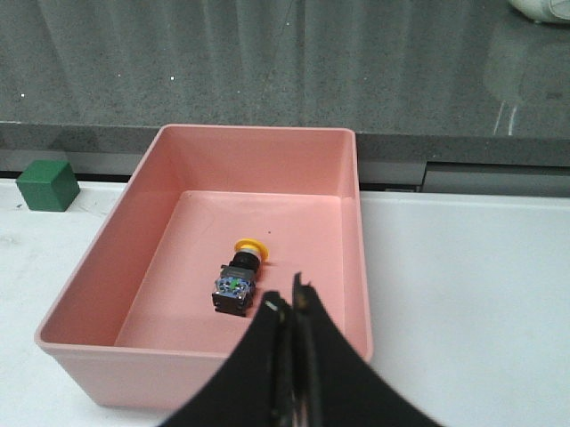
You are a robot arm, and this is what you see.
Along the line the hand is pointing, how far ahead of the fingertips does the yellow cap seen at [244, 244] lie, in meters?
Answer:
0.334 m
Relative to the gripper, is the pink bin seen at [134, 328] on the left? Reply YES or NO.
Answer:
YES
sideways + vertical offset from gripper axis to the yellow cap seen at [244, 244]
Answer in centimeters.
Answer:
left by 4.7 cm, down by 13.9 cm
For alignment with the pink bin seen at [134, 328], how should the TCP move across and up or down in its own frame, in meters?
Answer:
left by 0.150 m, down by 0.196 m
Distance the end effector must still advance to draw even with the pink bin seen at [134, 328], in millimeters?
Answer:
262 mm
